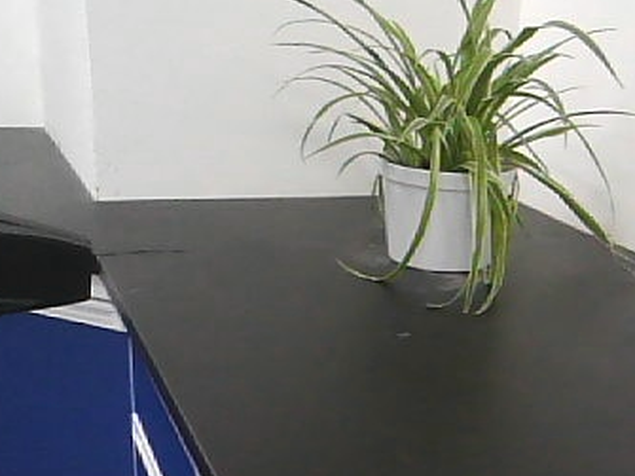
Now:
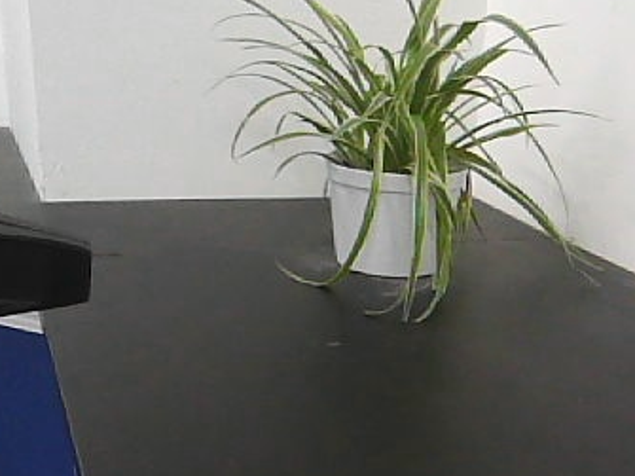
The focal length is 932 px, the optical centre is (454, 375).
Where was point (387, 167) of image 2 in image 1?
[443, 167]
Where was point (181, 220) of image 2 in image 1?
[232, 218]
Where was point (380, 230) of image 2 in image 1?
[435, 227]
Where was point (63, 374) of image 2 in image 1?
[157, 361]
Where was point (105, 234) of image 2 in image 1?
[164, 231]
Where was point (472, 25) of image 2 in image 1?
[532, 30]
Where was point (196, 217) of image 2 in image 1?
[246, 215]
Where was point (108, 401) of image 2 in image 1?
[205, 385]
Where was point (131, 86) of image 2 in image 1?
[183, 88]
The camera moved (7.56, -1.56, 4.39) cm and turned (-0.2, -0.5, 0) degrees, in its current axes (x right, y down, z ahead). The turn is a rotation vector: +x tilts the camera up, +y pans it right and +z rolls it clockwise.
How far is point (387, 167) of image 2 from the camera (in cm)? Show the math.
Same point in image 1: (443, 167)
Lens distortion: small
Without the rotation = (443, 167) rotated by (0.2, 0.5, 0) degrees = (451, 164)
Parallax in x = 451 - 387 = 64 px
Pixels from centre = 451 - 454 = -3 px
Depth = (focal length × move right - pixels from centre × move ahead) / parallax = (932 × 7.56 - (-3) × 4.39) / 64 = (7045.92 - (-13.17)) / 64 = 7059.09 / 64 = 110.3 cm
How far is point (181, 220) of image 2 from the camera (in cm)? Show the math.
Same point in image 1: (232, 218)
Lens distortion: small
Without the rotation = (232, 218) rotated by (0.2, 0.5, 0) degrees = (240, 215)
Parallax in x = 240 - 181 = 59 px
Pixels from centre = 240 - 454 = -214 px
Depth = (focal length × move right - pixels from centre × move ahead) / parallax = (932 × 7.56 - (-214) × 4.39) / 59 = (7045.92 - (-939.46)) / 59 = 7985.38 / 59 = 135.3 cm
